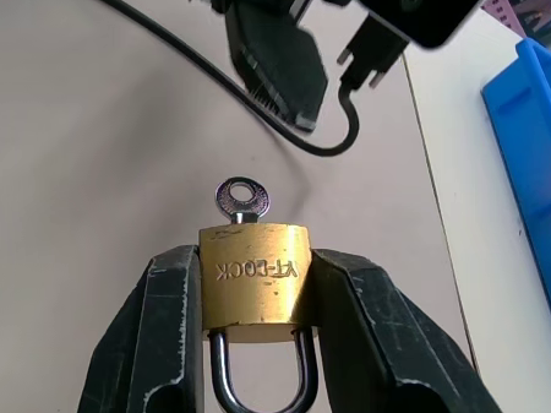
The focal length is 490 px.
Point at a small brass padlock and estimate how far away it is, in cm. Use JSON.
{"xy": [254, 282], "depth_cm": 9.4}
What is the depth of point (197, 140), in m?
0.270
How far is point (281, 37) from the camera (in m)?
0.163
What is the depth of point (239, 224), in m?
0.098
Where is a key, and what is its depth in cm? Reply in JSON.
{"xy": [243, 202], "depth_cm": 11.5}
